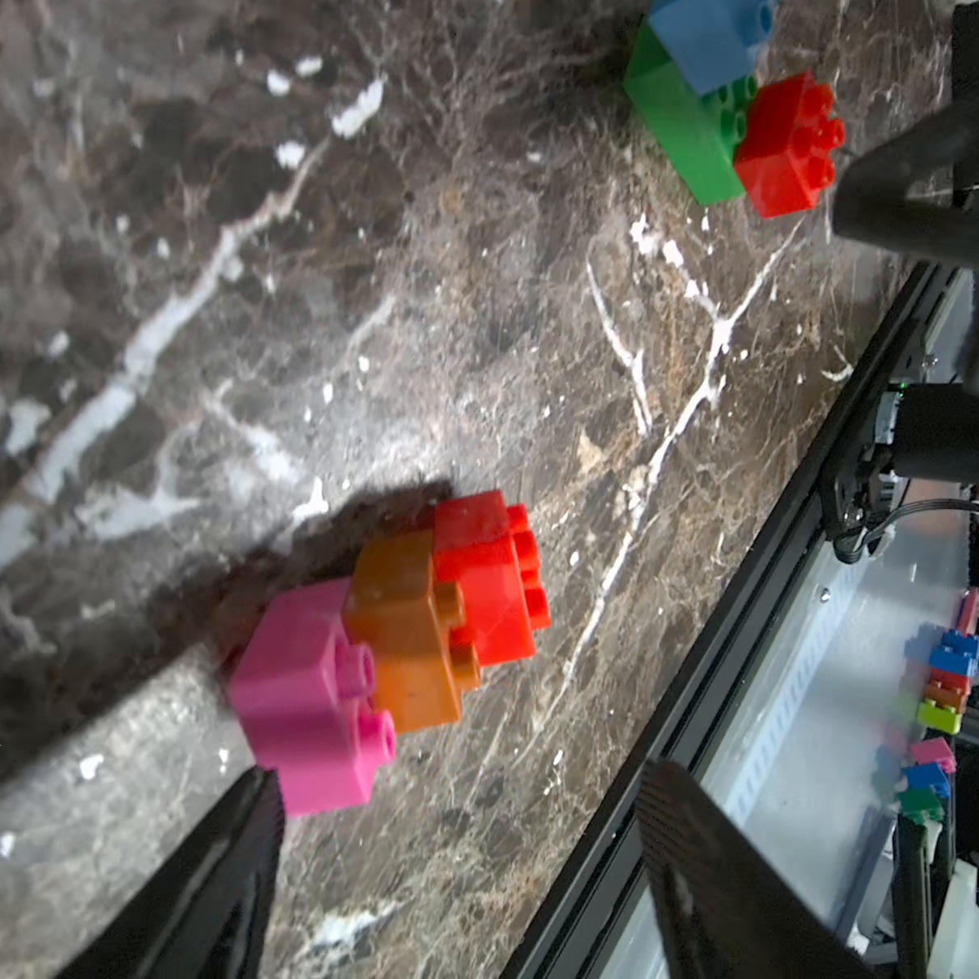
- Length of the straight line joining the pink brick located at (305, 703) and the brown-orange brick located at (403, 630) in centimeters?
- Roughly 2.4 cm
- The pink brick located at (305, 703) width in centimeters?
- Roughly 2.6 cm
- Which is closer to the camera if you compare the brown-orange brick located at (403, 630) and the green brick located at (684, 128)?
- The brown-orange brick
